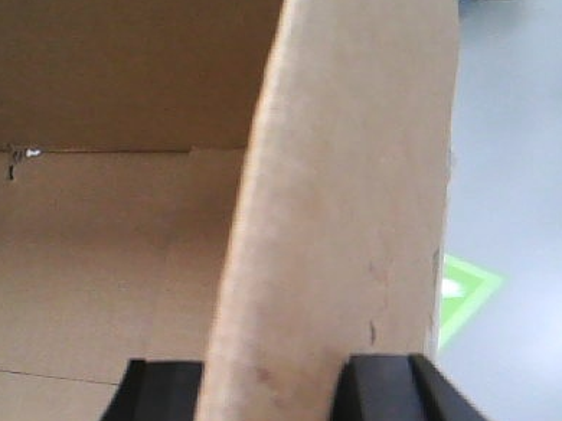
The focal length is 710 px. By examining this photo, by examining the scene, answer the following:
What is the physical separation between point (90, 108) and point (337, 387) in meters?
0.275

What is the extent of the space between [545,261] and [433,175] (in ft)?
5.284

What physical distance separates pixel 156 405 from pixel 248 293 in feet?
0.087

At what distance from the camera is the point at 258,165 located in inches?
3.37

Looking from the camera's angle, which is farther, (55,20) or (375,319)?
(55,20)

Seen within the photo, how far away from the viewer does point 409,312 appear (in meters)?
0.175

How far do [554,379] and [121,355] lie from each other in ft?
4.323

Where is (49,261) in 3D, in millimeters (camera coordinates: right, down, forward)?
(-125, 28, 386)

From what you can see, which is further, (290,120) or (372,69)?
(372,69)

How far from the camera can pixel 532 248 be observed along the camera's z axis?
5.713ft

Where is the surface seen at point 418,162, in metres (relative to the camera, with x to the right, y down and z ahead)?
(0.033, -0.012, 0.174)

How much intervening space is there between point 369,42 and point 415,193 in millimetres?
60

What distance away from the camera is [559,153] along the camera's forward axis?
1.966m

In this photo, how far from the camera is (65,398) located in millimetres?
349

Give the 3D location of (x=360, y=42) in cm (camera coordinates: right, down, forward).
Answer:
(1.3, -2.7, 11.5)

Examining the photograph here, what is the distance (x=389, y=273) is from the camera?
0.475 feet

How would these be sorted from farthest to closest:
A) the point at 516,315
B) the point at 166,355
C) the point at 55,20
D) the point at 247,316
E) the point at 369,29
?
the point at 516,315
the point at 166,355
the point at 55,20
the point at 369,29
the point at 247,316

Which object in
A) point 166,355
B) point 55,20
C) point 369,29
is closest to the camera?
point 369,29

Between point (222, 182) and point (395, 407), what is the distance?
11.24 inches

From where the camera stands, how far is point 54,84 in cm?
33.4

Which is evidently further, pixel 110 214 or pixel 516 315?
pixel 516 315

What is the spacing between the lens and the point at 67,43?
29.9 cm

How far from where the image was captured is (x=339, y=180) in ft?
0.346
